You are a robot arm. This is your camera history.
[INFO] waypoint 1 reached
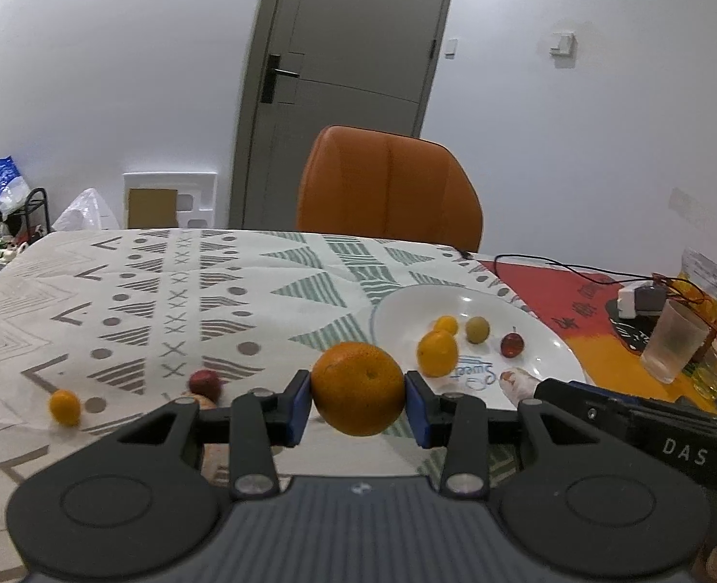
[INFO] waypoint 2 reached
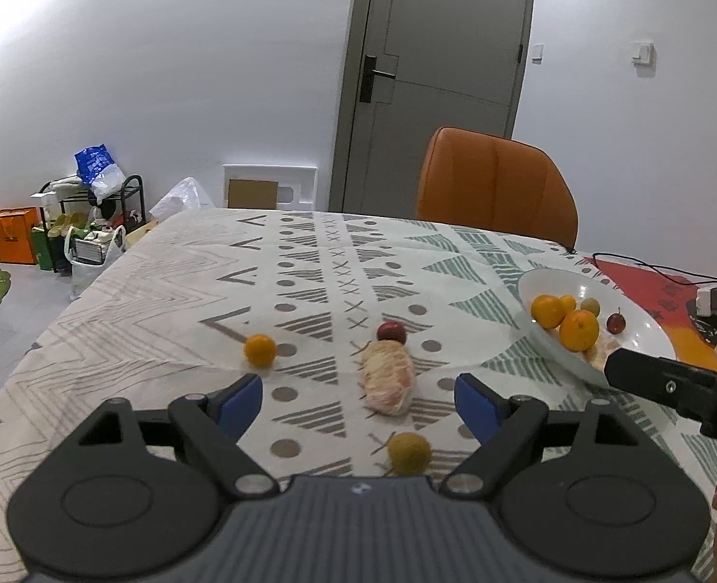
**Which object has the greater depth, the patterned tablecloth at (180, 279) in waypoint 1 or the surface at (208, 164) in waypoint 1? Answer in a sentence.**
Between the patterned tablecloth at (180, 279) in waypoint 1 and the surface at (208, 164) in waypoint 1, the one lying at greater depth is the surface at (208, 164) in waypoint 1.

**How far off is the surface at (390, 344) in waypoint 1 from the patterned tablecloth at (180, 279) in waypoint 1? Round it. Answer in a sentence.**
In the real scene, the patterned tablecloth at (180, 279) in waypoint 1 and the surface at (390, 344) in waypoint 1 are separated by 0.23 metres, point to point.

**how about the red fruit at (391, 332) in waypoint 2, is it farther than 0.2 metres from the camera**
Yep.

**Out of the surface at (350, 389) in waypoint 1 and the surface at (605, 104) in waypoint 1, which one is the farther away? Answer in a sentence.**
Looking at the surface at (350, 389) in waypoint 1 and the surface at (605, 104) in waypoint 1, the one further back is the surface at (605, 104) in waypoint 1.

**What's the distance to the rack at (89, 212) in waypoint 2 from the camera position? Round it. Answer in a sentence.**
Measured from the camera, the rack at (89, 212) in waypoint 2 is 1.48 metres away.

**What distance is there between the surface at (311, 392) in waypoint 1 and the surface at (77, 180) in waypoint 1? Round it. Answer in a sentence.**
Measured point to point, the surface at (311, 392) in waypoint 1 and the surface at (77, 180) in waypoint 1 are 1.82 metres apart.

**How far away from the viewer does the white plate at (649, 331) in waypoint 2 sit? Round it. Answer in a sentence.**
The distance between the lens and the white plate at (649, 331) in waypoint 2 is 0.32 metres.

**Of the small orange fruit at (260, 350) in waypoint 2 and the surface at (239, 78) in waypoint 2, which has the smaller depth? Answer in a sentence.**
Checking the small orange fruit at (260, 350) in waypoint 2 against the surface at (239, 78) in waypoint 2, the one with less depth is the small orange fruit at (260, 350) in waypoint 2.

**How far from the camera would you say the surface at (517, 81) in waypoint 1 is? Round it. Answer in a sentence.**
The scene depth at the surface at (517, 81) in waypoint 1 is 1.03 metres.

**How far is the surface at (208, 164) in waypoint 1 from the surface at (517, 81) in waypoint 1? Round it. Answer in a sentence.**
The surface at (208, 164) in waypoint 1 and the surface at (517, 81) in waypoint 1 sit about 1.33 metres from each other.

